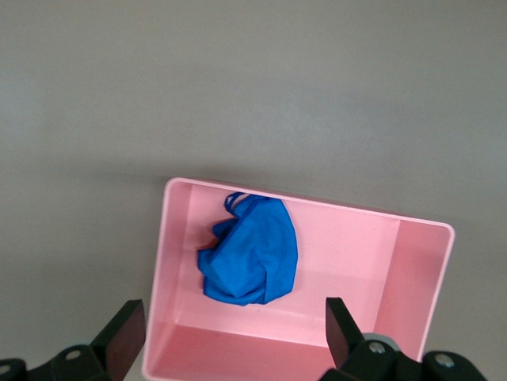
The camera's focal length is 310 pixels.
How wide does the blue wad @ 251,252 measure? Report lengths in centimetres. Maybe 11.3 centimetres.
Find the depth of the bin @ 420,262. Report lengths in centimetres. It's about 38.5 centimetres away.
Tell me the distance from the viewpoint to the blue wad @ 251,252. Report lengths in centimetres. Around 39.8 centimetres.
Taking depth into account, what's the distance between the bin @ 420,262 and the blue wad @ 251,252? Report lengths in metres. roughly 0.214 metres
